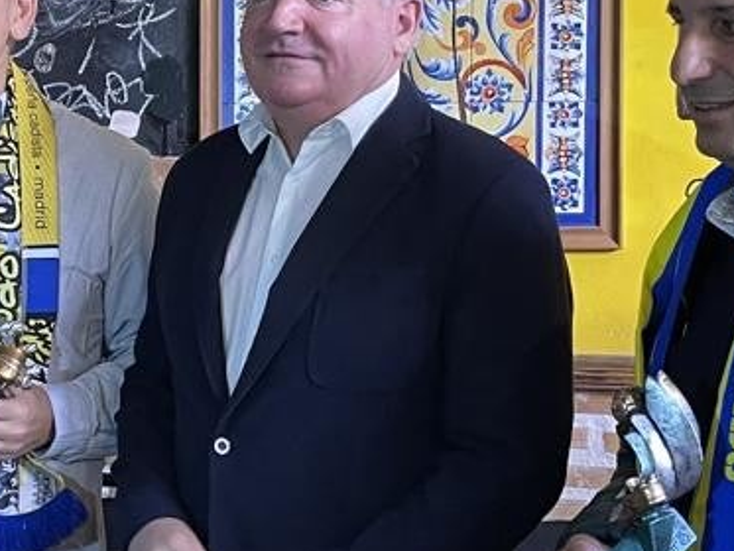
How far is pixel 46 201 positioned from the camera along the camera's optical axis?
2.13 m

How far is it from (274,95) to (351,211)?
0.15 metres

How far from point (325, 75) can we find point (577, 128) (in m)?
1.55

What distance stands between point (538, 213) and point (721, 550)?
1.52 ft

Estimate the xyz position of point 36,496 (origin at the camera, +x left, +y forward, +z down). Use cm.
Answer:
(39, 209, 26)

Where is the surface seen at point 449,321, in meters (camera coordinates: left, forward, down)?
(-0.08, 1.83, 0.05)

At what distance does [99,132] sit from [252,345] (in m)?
0.49

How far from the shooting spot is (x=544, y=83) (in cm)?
335

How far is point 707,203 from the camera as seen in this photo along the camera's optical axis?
170cm

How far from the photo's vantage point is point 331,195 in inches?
73.9

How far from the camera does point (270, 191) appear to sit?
6.48 feet

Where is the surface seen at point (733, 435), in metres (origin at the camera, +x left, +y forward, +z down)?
(-0.31, 1.54, 0.14)

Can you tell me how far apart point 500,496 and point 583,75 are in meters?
1.68

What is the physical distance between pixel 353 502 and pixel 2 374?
1.40 feet

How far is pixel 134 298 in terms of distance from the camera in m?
2.19

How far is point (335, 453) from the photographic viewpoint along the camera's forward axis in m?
1.84

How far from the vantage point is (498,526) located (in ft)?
5.94

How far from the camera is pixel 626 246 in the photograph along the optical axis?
11.1 feet
